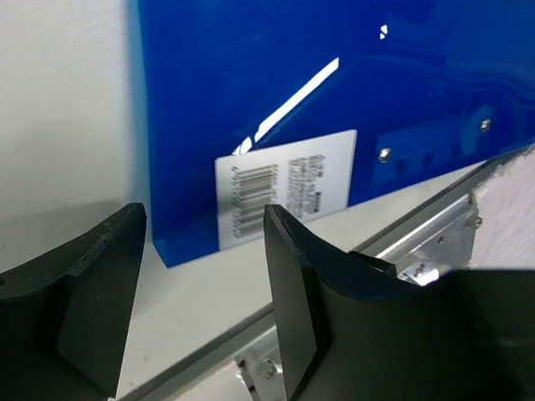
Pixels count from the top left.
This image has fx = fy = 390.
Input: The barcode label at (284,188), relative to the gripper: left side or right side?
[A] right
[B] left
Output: [A] right
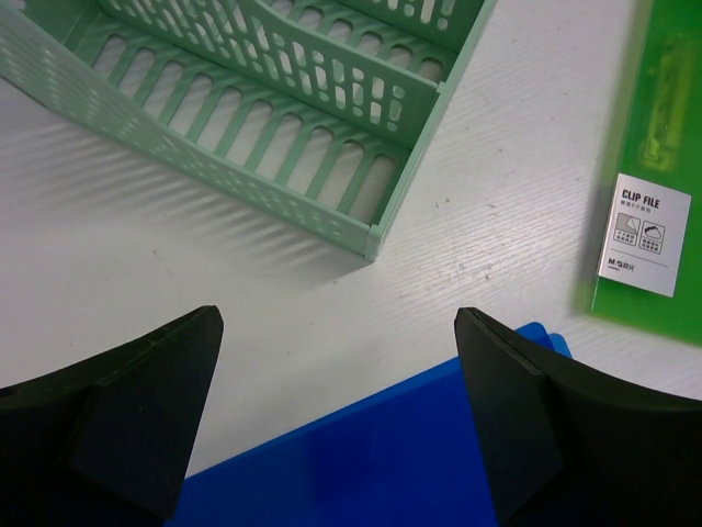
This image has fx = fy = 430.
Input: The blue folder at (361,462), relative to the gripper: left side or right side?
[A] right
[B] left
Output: [A] right
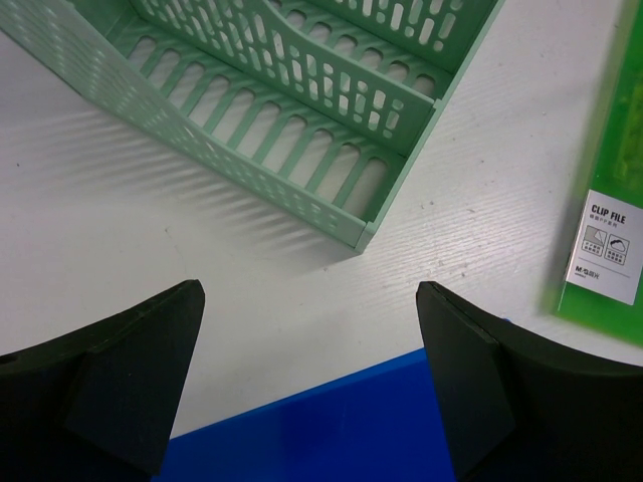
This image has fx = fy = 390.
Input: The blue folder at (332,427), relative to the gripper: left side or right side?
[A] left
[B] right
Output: [B] right
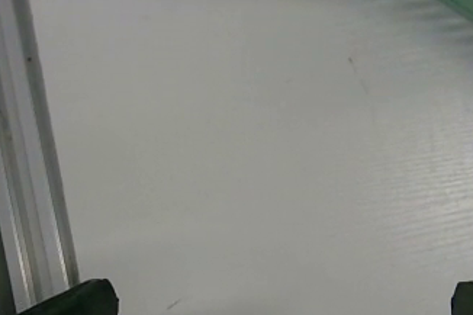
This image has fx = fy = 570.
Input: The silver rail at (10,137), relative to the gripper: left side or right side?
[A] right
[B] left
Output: [B] left
